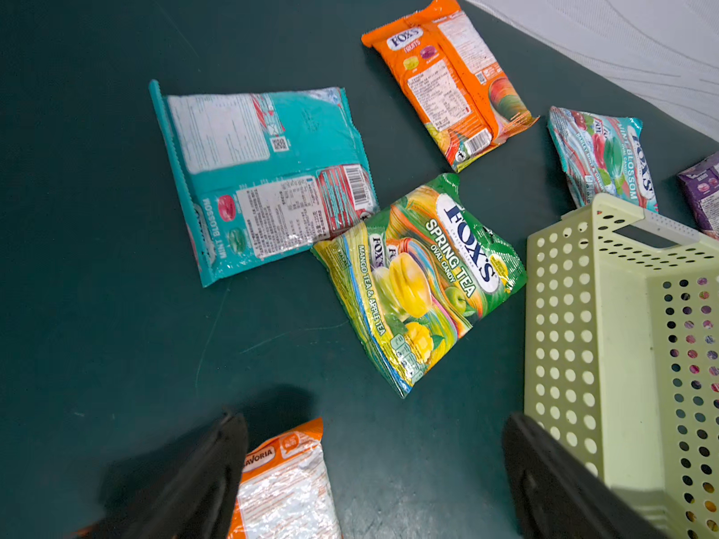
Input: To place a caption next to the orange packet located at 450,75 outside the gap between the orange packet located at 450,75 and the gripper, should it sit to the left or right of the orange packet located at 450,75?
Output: Right
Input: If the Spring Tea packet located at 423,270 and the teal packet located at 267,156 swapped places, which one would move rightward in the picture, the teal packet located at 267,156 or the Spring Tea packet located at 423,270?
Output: The teal packet
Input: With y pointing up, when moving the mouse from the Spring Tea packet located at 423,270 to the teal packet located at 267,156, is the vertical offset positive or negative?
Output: Positive
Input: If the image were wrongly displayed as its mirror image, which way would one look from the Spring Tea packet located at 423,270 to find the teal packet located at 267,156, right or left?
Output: Right
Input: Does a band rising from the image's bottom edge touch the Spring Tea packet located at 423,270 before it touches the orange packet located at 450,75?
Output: Yes
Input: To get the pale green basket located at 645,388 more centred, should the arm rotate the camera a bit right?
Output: Yes
